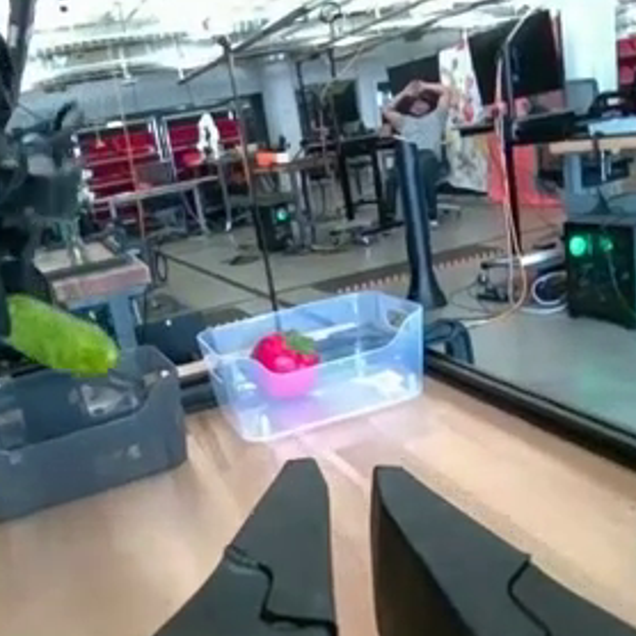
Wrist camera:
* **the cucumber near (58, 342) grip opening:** 4.5 cm.
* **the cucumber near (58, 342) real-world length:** 8.9 cm.
